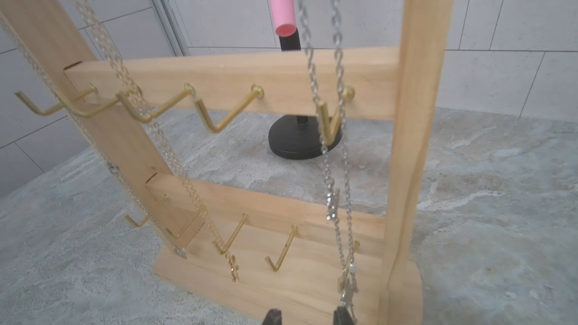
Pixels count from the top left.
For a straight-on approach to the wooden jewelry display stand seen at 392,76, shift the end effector 28 mm to the right and 76 mm up.
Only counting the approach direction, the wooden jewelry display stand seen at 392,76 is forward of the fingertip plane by 28 mm.
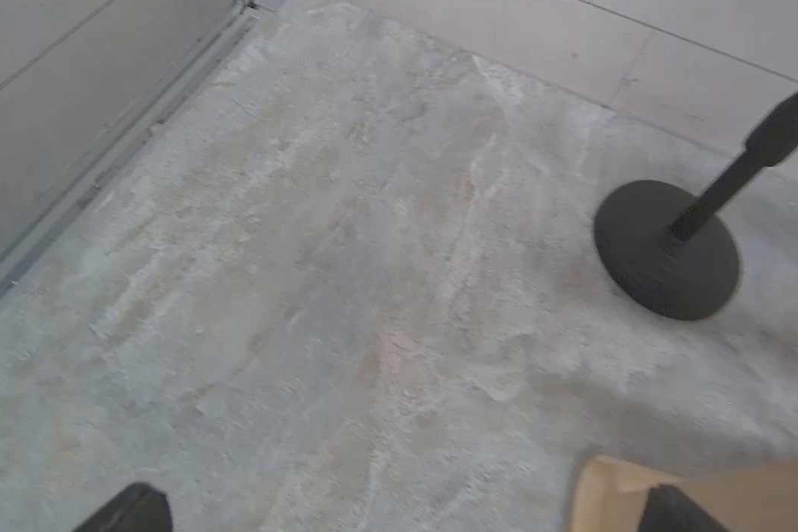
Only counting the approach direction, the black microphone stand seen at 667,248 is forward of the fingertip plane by 267 mm.
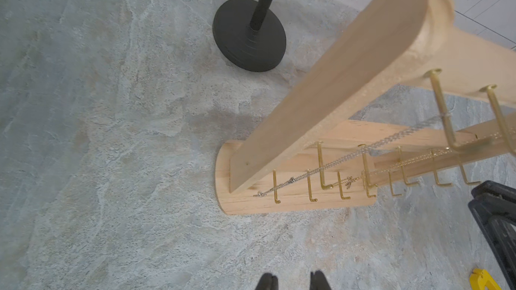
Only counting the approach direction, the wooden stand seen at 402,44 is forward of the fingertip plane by 19 mm.
